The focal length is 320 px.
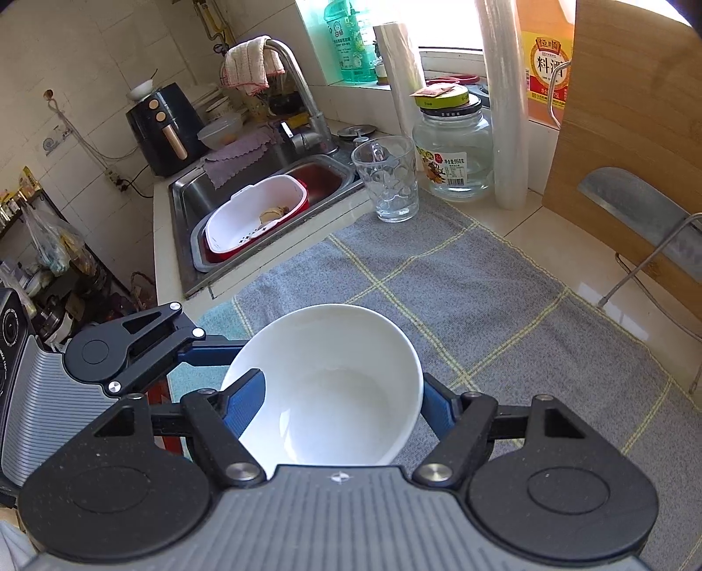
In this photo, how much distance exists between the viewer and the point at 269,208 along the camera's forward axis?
67.5cm

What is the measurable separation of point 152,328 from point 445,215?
36.7 centimetres

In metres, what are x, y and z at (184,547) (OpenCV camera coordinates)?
(-0.024, 0.038, 0.035)

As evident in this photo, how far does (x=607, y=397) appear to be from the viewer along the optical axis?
20.2 cm

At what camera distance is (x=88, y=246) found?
1.526 metres

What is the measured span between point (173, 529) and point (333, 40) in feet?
2.794

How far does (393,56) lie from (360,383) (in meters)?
0.443

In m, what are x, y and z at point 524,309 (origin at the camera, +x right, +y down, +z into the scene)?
(0.183, 0.009, 0.287)

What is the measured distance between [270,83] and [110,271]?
1548 mm

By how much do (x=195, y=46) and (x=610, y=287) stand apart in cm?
195.8

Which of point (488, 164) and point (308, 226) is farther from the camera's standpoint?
point (308, 226)

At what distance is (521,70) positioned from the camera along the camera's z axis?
0.799ft

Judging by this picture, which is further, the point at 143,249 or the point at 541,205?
the point at 143,249

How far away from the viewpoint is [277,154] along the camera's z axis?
932mm

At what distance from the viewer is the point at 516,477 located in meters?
0.050

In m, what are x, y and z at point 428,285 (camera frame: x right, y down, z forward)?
(0.097, -0.016, 0.347)

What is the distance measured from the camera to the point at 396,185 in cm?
38.4

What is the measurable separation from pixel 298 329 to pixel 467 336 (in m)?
0.186

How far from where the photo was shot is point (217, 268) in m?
0.479

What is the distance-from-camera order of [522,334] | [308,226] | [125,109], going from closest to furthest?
[522,334] < [308,226] < [125,109]

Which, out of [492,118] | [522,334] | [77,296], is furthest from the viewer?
[77,296]

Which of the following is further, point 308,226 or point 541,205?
point 308,226

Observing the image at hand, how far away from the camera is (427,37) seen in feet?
1.672
